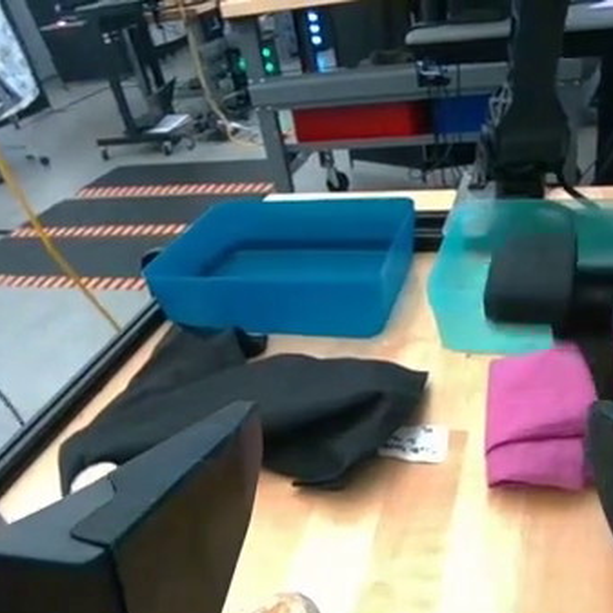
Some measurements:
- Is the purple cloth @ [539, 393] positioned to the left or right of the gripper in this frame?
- right
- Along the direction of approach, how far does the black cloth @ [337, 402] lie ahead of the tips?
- around 281 mm
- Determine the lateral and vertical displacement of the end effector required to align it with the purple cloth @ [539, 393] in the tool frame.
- 114 mm to the right, 129 mm down
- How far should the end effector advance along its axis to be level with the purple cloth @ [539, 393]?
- around 286 mm
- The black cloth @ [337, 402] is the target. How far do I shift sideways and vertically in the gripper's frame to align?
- 31 mm to the left, 134 mm down
